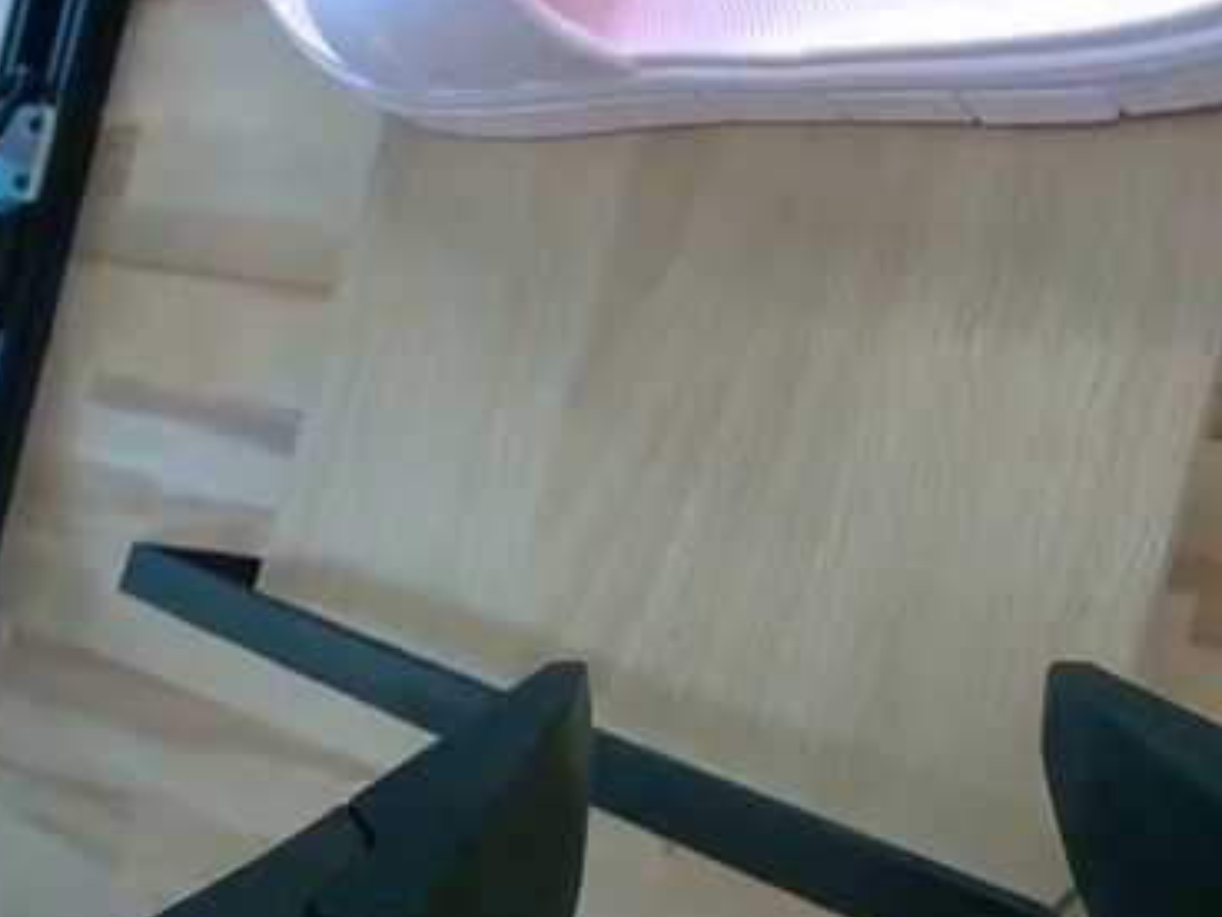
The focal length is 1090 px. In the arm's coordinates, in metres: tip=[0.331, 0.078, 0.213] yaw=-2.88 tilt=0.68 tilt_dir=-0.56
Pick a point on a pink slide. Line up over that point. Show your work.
Pink slide: pixel (848, 14)
Where the gripper would land: (1165, 675)
Gap right in the picture ≈ -0.024 m
Gap up in the picture ≈ 0.115 m
Picture right, in the arm's axes = (cos(yaw), sin(yaw)) = (cos(-2.88), sin(-2.88)) = (-0.966, -0.259)
Picture up, in the arm's axes = (-sin(yaw), cos(yaw)) = (0.259, -0.966)
Move = gap right * picture right + gap up * picture up = -0.024 * (-0.966, -0.259) + 0.115 * (0.259, -0.966) = (0.053, -0.105) m
Goal = tip + move = (0.331, 0.078) + (0.053, -0.105) = (0.384, -0.027) m
Distance to move = sqrt(0.053^2 + (-0.105)^2) = 0.118 m
Lined up before the move (within 0.02 m)? 0.118 >= 0.02, so no
